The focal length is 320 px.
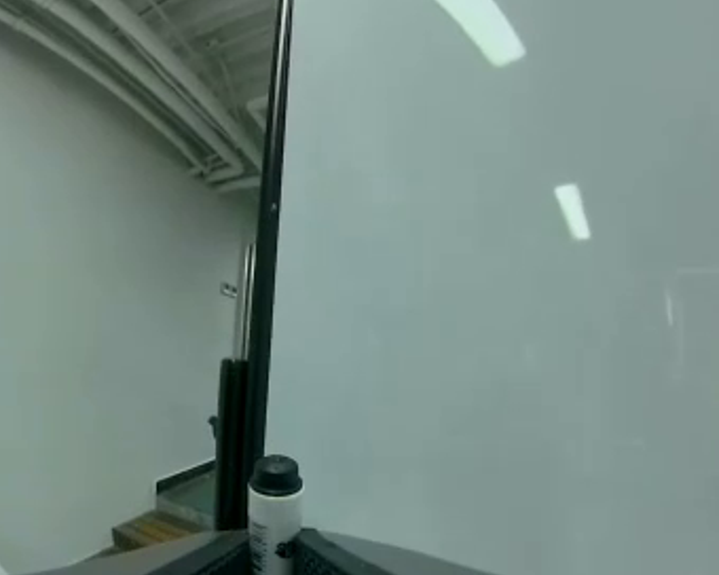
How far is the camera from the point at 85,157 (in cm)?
127.3

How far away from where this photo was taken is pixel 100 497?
3.391 feet

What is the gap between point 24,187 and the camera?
3.075ft

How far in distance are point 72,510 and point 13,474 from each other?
38.9 centimetres

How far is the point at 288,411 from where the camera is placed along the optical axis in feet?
0.52

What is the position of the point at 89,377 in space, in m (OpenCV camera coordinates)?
(-1.304, 0.379, 1.154)

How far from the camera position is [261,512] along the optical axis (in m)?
0.08

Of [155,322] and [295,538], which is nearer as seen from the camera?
[295,538]

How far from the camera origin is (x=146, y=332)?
5.183 ft

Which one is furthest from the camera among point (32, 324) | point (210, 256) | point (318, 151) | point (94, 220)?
point (210, 256)

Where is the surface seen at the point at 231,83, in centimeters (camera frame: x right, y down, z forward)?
(-68.2, -126.8, 176.0)

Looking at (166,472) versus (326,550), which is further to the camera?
(166,472)

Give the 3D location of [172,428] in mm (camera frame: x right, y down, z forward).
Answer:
(-1192, 878, 1670)

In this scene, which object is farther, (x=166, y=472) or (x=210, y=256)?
(x=210, y=256)

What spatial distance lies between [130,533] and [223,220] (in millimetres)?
2352

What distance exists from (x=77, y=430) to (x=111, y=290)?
75.7cm

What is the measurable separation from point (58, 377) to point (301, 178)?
1576 mm

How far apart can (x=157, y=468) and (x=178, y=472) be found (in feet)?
0.73

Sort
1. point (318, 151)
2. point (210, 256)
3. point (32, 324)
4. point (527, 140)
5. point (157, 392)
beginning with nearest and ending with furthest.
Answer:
point (527, 140), point (318, 151), point (32, 324), point (157, 392), point (210, 256)

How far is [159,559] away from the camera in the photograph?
0.06 metres

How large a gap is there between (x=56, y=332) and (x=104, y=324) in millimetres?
286

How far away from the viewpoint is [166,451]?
1.57 meters

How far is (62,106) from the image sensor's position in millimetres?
1132
